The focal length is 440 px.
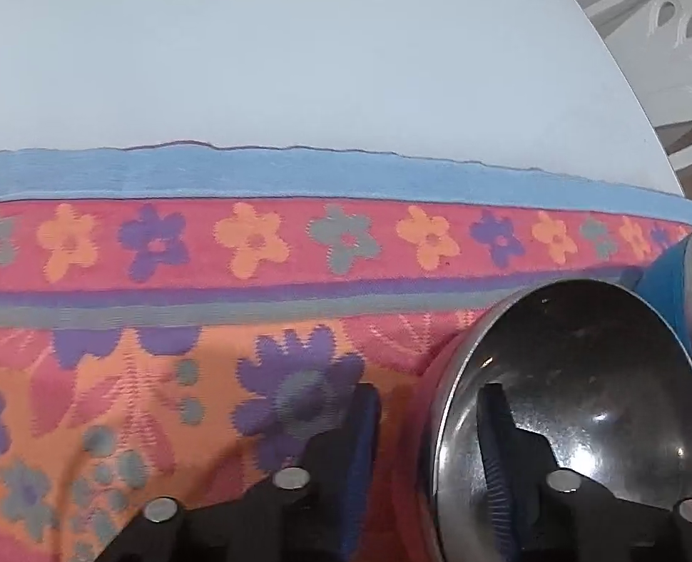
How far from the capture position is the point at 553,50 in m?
0.307

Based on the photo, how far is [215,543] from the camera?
0.223 ft

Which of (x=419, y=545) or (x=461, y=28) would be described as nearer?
(x=419, y=545)

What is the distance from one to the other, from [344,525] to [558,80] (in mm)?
340

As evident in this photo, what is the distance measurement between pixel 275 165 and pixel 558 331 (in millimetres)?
131

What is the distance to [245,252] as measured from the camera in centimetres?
16.3

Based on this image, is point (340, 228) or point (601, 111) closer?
point (340, 228)

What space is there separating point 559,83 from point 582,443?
272mm

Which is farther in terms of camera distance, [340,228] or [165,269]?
[340,228]

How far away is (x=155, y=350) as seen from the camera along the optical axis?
0.141m

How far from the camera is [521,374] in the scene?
14.6 cm

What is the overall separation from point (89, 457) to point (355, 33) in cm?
25.5

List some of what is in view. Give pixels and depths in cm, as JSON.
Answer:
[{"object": "white table", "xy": [231, 21], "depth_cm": 21.6}]

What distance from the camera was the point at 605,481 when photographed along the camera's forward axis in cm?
13.7

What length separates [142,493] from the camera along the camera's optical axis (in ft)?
0.399

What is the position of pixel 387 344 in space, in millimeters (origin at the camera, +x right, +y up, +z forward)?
(15, -24, 164)

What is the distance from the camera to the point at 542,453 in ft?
0.270

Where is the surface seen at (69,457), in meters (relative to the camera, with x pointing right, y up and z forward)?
(-0.097, -0.057, 0.118)
